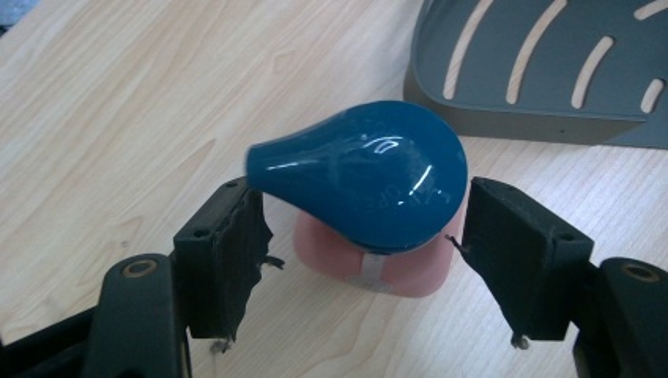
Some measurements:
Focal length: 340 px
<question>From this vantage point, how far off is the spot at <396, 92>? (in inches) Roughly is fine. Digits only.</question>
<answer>9</answer>
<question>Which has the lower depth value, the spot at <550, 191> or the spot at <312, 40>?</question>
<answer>spot at <550, 191></answer>
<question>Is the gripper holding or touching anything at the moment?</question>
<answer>Its jaws are on either side of a glossy blue, teardrop-shaped object, but it's hard to tell whether they are touching it.</answer>
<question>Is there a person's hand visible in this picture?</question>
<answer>No, none is visible.</answer>
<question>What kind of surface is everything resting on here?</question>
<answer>A light wood-grain surface</answer>
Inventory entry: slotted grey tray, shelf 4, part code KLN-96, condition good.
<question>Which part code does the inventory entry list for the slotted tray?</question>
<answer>KLN-96</answer>
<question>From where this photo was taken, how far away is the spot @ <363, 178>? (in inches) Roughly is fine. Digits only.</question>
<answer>3</answer>
